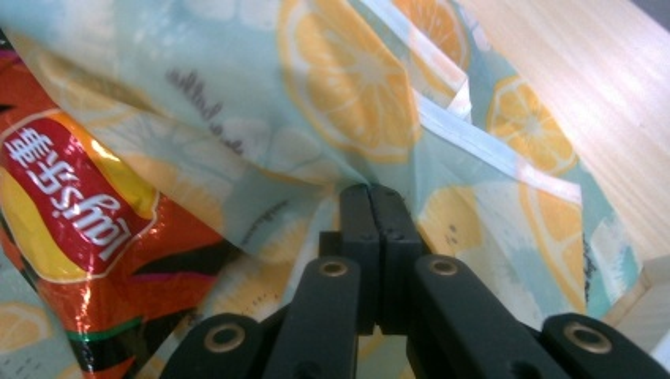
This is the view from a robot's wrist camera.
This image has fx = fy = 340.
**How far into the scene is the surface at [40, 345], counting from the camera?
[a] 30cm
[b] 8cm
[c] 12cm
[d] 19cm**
[c]

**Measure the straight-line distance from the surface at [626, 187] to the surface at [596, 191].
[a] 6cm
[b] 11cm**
[a]

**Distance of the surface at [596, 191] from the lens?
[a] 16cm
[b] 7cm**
[a]

